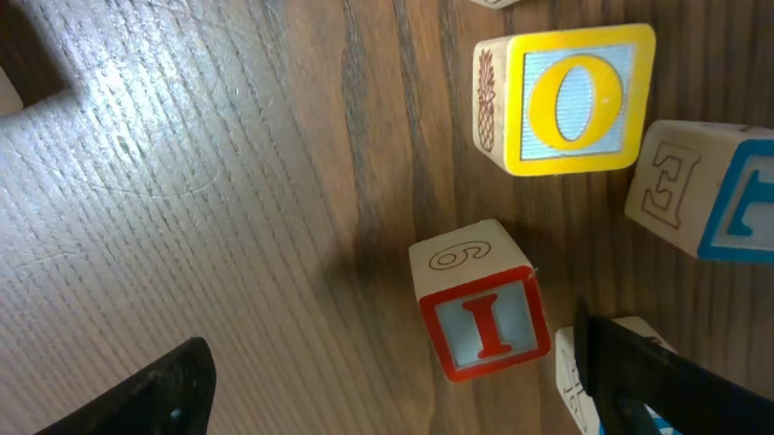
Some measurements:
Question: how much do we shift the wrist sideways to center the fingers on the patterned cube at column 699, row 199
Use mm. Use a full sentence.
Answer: The sideways correction needed to align the end effector with the patterned cube at column 699, row 199 is 76 mm to the right.

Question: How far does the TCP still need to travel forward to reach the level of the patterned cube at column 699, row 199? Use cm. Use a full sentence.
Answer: Along the gripper's pointing direction, the patterned cube at column 699, row 199 lies ahead of the fingertips by 1.5 cm.

